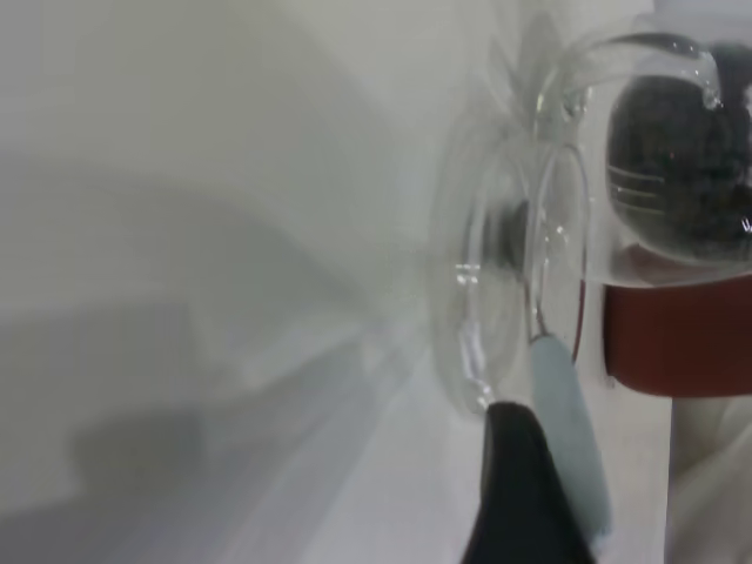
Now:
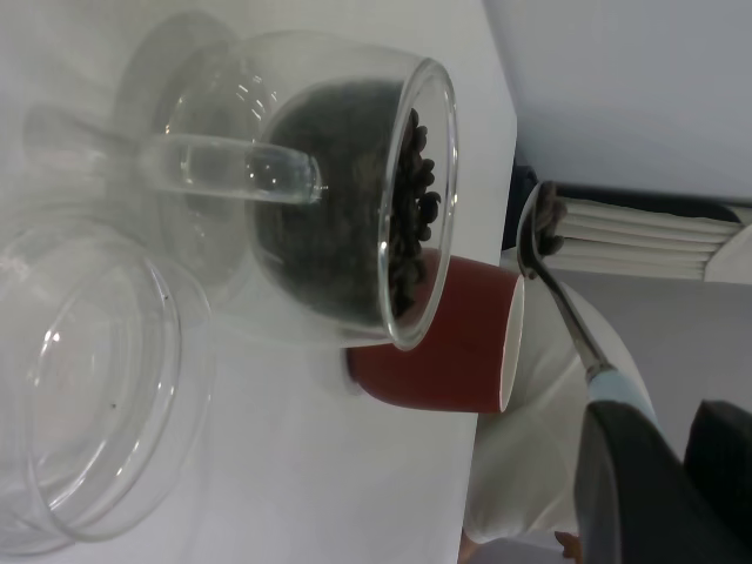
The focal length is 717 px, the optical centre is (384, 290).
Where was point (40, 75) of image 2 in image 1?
[493, 17]
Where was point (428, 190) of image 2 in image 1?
out of view
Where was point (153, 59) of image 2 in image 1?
[533, 21]
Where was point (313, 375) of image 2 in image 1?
[590, 350]
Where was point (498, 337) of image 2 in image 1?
out of view
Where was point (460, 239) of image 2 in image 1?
hidden
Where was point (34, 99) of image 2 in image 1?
[490, 35]
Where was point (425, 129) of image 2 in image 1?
out of view
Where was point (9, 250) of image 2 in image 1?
[477, 158]
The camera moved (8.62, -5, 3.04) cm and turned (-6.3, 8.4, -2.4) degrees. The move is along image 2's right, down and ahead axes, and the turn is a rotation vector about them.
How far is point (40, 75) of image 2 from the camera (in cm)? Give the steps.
In image 1: (493, 17)
Lens distortion: small
With the camera's turn undone = (493, 17) rotated by (6.3, -8.4, 2.4) degrees = (403, -71)
Disparity in x = 403 − 40 = 363 px
Pixels from centre = 403 − 384 = 19 px
Depth = (focal length × move right − pixels from centre × move ahead) / disparity = (717 × 8.62 − 19 × 3.04) / 363 = (6180.54 − 57.76) / 363 = 6122.78 / 363 = 16.9 cm
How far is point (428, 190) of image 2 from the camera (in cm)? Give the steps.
In image 1: out of view, so can't triangulate
Depth ≈ 25.0 cm
